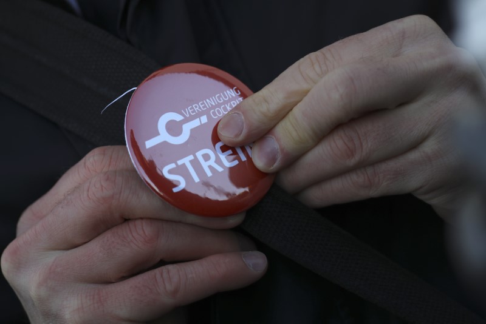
The red round badge at x=192, y=141 has a width of 5.8 centimetres.
The estimated depth of the red round badge at x=192, y=141 from the camera is 24.1 centimetres.
